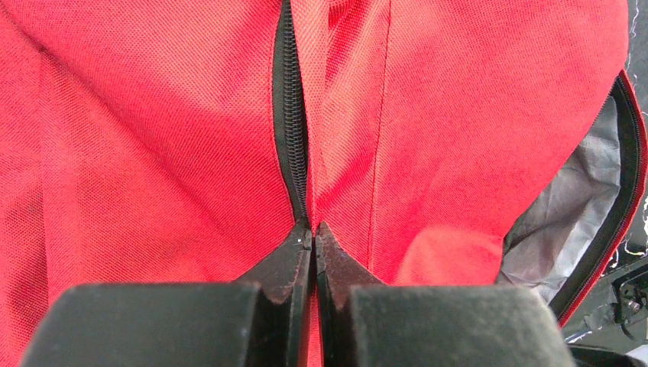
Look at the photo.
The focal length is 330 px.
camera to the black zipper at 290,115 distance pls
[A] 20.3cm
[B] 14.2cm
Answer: [B] 14.2cm
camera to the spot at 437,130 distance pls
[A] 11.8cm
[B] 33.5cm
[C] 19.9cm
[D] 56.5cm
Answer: [C] 19.9cm
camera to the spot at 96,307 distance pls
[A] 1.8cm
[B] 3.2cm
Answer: [B] 3.2cm
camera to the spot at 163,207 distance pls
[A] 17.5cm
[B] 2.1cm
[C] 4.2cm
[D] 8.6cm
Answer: [A] 17.5cm
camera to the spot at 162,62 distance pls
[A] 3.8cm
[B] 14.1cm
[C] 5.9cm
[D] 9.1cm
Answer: [B] 14.1cm
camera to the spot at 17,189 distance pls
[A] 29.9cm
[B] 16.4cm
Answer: [B] 16.4cm
